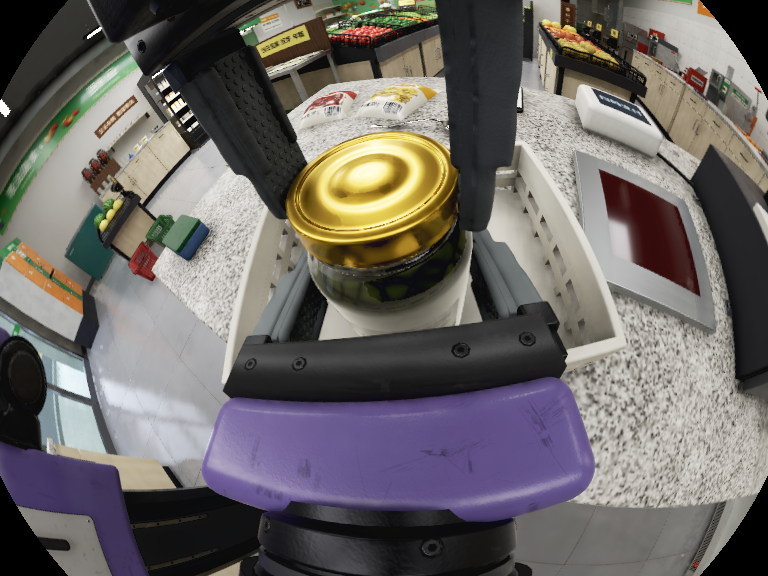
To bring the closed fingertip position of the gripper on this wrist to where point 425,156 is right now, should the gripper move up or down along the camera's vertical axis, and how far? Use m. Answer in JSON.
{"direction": "up", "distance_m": 0.030}

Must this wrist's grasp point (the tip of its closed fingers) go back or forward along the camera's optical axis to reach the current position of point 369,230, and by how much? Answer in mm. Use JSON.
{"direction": "back", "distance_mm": 75}

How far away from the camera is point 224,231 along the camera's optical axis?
0.338 m

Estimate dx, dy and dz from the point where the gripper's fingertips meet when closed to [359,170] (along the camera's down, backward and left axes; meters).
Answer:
(-0.024, 0.058, 0.016)

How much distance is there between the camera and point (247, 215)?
0.340 meters

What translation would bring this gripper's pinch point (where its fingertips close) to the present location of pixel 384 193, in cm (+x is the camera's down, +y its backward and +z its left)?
(-1.1, 6.6, 0.6)

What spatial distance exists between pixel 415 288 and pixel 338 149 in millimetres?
73

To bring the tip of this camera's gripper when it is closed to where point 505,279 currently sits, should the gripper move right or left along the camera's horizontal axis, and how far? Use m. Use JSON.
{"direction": "right", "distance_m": 0.040}

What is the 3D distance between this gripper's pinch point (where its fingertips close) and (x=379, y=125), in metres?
0.340

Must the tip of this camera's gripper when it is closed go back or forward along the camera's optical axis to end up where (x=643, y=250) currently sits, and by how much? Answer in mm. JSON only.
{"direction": "forward", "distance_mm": 20}

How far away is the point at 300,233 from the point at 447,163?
5.9 cm

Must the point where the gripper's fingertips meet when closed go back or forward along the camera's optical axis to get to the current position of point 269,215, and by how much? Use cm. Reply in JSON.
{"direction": "forward", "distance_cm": 6.7}

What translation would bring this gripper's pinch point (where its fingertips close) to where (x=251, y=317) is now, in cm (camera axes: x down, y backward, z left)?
(4.5, -2.9, 10.9)

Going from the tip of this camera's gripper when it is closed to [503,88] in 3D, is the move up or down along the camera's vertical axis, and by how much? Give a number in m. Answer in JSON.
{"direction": "up", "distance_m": 0.020}

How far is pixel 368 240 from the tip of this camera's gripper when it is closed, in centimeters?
7.8

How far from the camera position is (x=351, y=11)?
4.683 m

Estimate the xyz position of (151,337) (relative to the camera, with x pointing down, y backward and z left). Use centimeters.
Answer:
(40.1, -146.0, 188.6)

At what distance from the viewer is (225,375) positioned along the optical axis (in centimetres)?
14.6

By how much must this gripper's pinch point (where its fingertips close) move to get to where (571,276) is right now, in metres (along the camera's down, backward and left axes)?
(0.014, -0.004, -0.133)
